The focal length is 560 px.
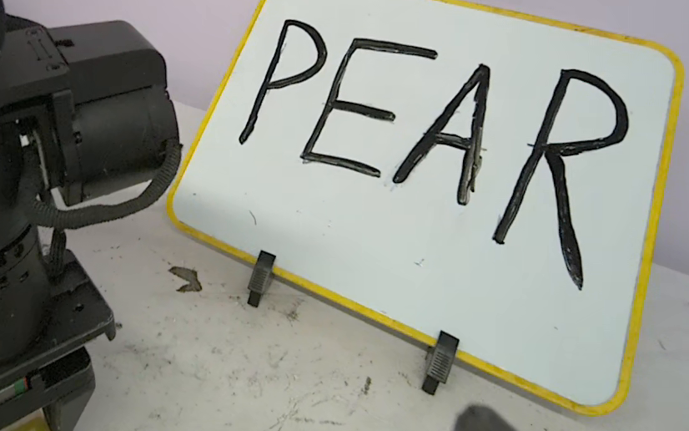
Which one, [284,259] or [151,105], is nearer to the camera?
[151,105]

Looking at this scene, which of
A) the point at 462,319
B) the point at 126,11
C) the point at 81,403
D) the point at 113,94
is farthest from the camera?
the point at 126,11

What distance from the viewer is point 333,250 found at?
18.49 inches

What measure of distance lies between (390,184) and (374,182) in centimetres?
1.3

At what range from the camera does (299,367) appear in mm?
431

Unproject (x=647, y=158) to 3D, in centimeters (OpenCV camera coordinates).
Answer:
(21.4, -4.5, 49.1)

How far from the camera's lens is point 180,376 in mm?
390

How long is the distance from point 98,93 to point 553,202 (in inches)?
14.56

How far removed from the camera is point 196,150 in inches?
19.56

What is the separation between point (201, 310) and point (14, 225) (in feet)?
0.788

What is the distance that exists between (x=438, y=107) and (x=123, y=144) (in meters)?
0.339

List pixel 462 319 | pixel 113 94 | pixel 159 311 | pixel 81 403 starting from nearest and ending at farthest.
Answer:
pixel 113 94 → pixel 81 403 → pixel 159 311 → pixel 462 319

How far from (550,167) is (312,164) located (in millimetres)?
180

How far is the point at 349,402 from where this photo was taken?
0.422m

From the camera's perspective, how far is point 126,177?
0.223 m

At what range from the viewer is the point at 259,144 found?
49.8 centimetres

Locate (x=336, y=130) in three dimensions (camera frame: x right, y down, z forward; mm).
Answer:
(-10, -70, 501)

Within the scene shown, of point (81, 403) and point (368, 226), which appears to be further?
point (368, 226)

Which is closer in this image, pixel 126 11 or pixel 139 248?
pixel 139 248

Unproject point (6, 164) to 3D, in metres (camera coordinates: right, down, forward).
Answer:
(-0.132, -0.017, 0.196)

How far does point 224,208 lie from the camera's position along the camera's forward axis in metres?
0.481

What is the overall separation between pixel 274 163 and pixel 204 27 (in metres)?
0.270

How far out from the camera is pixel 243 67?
52.2 centimetres
